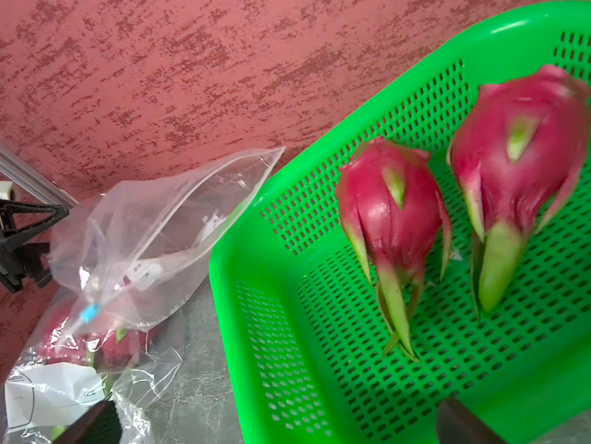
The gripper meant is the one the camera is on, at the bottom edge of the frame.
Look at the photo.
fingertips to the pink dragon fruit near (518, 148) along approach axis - 6 inches
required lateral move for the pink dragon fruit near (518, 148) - right
